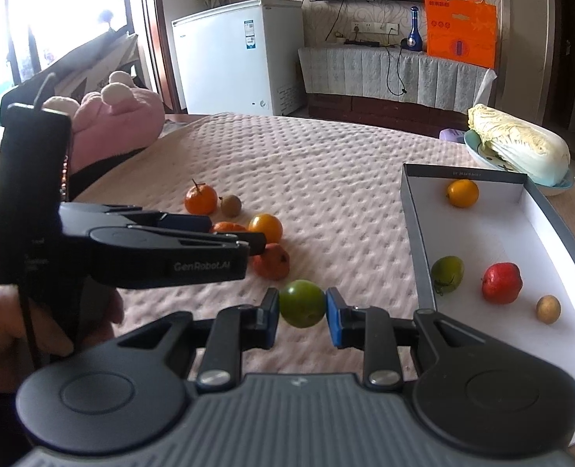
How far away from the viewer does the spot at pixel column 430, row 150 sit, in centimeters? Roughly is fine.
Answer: The spot at pixel column 430, row 150 sits about 41 cm away.
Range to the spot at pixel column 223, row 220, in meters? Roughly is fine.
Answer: About 0.32 m.
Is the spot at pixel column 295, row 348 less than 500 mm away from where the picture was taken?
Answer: Yep
